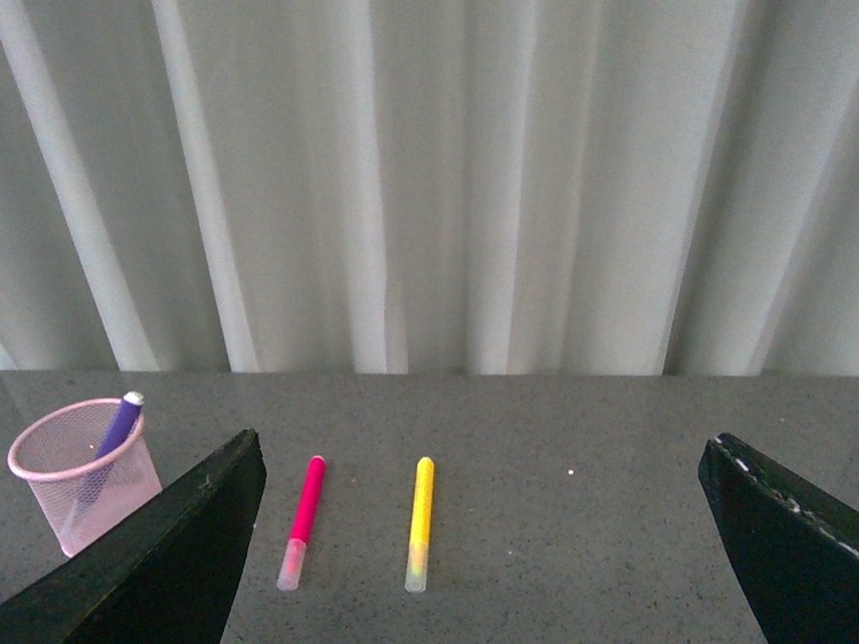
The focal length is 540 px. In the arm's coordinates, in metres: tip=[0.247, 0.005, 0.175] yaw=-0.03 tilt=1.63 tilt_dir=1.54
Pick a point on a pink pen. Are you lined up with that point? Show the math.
Pink pen: pixel (299, 537)
Spot straight below the gripper: below the image
Error right in the image ≈ -0.121 m
Error up in the image ≈ 0.226 m
Image right, in the arm's axes = (cos(yaw), sin(yaw)) = (cos(-0.03), sin(-0.03)) = (1.000, -0.030)
Image up, in the arm's axes = (-sin(yaw), cos(yaw)) = (0.030, 1.000)
Move = error right · image right + error up · image up = -0.121 · (1.000, -0.030) + 0.226 · (0.030, 1.000) = (-0.114, 0.230) m
New position = tip + move = (0.247, 0.005) + (-0.114, 0.230) = (0.133, 0.235) m
Distance to move = √((-0.114)² + 0.230²) = 0.257 m
Lined up (within 0.02 m)? 0.257 ≥ 0.02, so no
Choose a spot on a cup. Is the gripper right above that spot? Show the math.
Cup: pixel (85, 495)
Spot straight below the gripper: below the image
Error right in the image ≈ -0.260 m
Error up in the image ≈ 0.202 m
Image right, in the arm's axes = (cos(yaw), sin(yaw)) = (cos(-0.03), sin(-0.03)) = (1.000, -0.030)
Image up, in the arm's axes = (-sin(yaw), cos(yaw)) = (0.030, 1.000)
Move = error right · image right + error up · image up = -0.260 · (1.000, -0.030) + 0.202 · (0.030, 1.000) = (-0.254, 0.210) m
New position = tip + move = (0.247, 0.005) + (-0.254, 0.210) = (-0.007, 0.215) m
Distance to move = √((-0.254)² + 0.210²) = 0.330 m
Lined up (within 0.02 m)? 0.330 ≥ 0.02, so no
